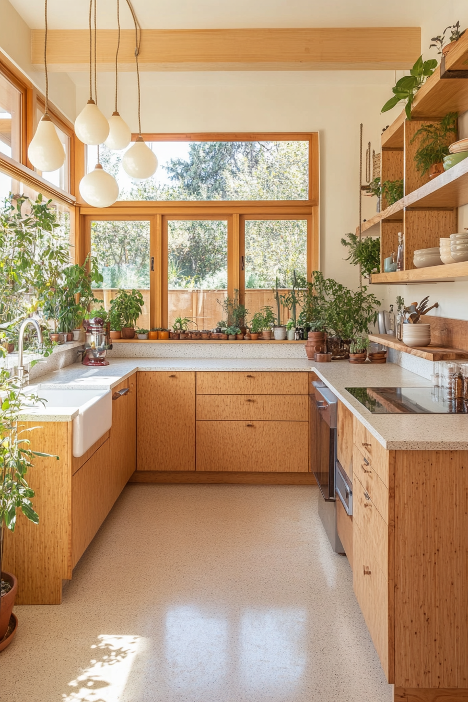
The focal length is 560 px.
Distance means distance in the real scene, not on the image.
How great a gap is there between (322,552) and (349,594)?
0.45 m

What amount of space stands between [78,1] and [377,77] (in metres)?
2.36

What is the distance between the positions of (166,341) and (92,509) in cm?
203

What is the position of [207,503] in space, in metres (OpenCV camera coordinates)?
(-0.18, 1.06, 3.85)

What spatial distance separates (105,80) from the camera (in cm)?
445

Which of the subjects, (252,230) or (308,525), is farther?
(252,230)

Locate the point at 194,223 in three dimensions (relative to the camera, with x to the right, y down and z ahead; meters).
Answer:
(-0.34, -1.11, 4.83)

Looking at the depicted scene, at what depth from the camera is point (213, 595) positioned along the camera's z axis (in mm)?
2619

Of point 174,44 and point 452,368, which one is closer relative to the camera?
point 452,368

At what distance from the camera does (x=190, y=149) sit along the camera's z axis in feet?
15.5

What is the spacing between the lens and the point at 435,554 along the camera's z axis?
178 centimetres

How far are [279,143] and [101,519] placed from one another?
3.34 meters

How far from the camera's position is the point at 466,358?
2.64 metres

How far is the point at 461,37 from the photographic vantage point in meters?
2.22

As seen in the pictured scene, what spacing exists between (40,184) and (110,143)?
1.35 m

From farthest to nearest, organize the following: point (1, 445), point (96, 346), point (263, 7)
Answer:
point (96, 346)
point (263, 7)
point (1, 445)

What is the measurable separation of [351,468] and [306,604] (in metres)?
0.65

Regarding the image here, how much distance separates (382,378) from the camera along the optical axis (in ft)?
10.9

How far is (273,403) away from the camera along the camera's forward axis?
4.17m

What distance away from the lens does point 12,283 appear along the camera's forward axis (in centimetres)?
315

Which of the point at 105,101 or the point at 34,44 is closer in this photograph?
the point at 34,44

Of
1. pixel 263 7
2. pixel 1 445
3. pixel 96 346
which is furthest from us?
pixel 96 346

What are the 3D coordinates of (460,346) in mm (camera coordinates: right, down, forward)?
(1170, -26, 2865)
